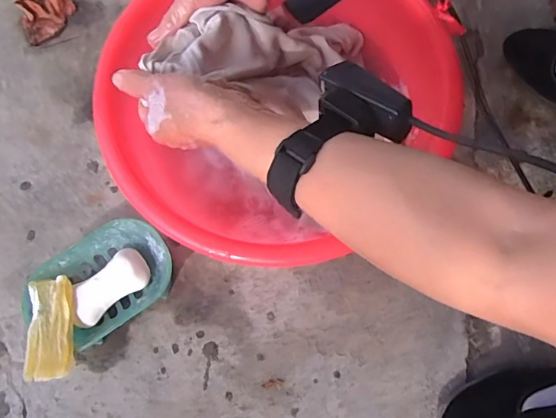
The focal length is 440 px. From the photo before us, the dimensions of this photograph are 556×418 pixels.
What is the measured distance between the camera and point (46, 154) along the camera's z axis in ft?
1.825

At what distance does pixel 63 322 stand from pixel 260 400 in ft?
0.716

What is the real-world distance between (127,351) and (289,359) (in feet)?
0.589

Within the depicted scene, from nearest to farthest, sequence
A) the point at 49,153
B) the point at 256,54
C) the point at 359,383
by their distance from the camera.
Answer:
the point at 256,54, the point at 359,383, the point at 49,153

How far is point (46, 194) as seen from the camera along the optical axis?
0.545 m

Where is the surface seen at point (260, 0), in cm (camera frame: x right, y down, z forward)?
(-1.7, -19.6, 41.7)

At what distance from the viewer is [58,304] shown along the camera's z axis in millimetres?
449

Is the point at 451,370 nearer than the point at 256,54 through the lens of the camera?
No

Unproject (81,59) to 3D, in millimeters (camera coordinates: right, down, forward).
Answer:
(-265, -200, 597)

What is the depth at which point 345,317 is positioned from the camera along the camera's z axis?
495 mm

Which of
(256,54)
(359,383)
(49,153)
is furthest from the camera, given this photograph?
(49,153)

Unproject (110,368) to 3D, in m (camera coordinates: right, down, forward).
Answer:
(-0.183, 0.175, 0.487)

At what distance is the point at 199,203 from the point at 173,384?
198 millimetres

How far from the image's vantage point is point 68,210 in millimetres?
537

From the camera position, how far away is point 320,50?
49.5 cm

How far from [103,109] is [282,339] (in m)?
0.303

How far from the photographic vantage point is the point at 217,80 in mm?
379

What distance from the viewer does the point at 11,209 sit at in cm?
53.9

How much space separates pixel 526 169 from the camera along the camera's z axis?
0.543m

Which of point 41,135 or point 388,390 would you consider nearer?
point 388,390

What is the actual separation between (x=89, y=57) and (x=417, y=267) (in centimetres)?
54.0

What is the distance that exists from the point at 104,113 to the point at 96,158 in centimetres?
14.4

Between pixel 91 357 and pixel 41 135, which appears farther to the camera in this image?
pixel 41 135
